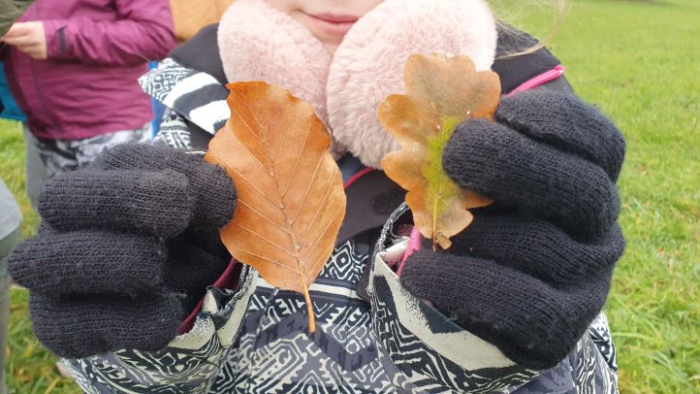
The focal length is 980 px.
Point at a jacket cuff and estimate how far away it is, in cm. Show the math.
Pixel: (219, 284)
Edge pixels: (177, 334), (240, 264)
Span in pixels = √((240 − 177)² + (334 − 264)²) = 94 px
Real span ≈ 3.7 cm
Depth = focal length × real span / span in pixels = 980 × 3.7 / 94 = 38.6 cm
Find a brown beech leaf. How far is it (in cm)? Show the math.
Pixel: (280, 186)
Edge pixels: (259, 83), (309, 330)
Span in pixels = √((309 − 259)² + (330 − 83)²) = 252 px
Real span ≈ 8.9 cm
Depth = focal length × real span / span in pixels = 980 × 8.9 / 252 = 34.6 cm
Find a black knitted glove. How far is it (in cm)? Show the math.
Pixel: (529, 227)
Edge pixels: (504, 353), (558, 95)
Span in pixels = √((558 − 504)² + (353 − 95)²) = 264 px
Real span ≈ 8.6 cm
Depth = focal length × real span / span in pixels = 980 × 8.6 / 264 = 31.9 cm
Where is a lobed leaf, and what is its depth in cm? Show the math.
Pixel: (431, 134)
Edge pixels: (433, 246), (443, 54)
Span in pixels = √((443 − 433)² + (246 − 54)²) = 192 px
Real span ≈ 6.3 cm
Depth = focal length × real span / span in pixels = 980 × 6.3 / 192 = 32.2 cm
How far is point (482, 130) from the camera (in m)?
0.314
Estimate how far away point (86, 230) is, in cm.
33.1
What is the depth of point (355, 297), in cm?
41.0
